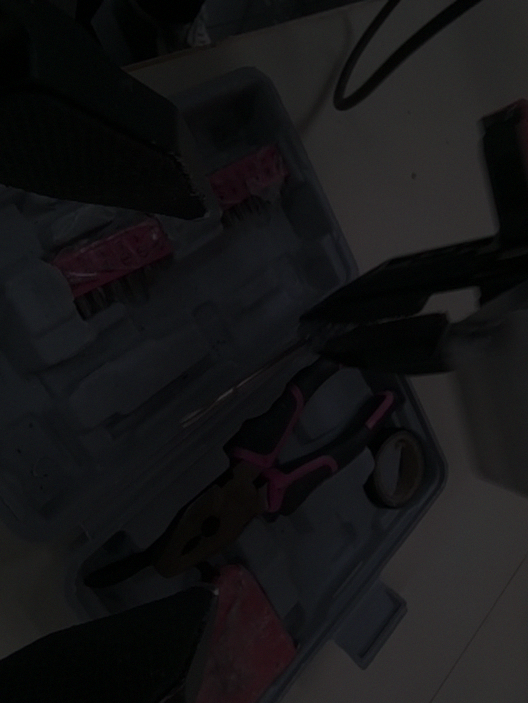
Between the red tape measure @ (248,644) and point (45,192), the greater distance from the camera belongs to the red tape measure @ (248,644).
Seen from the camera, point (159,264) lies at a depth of 22.2 cm.
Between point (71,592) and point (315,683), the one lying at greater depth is point (315,683).
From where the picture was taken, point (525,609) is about 40.0 cm away.
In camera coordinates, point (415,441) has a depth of 30.9 cm.
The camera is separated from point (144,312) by 22.0 cm.
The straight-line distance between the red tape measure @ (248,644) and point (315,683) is 6.8 cm.
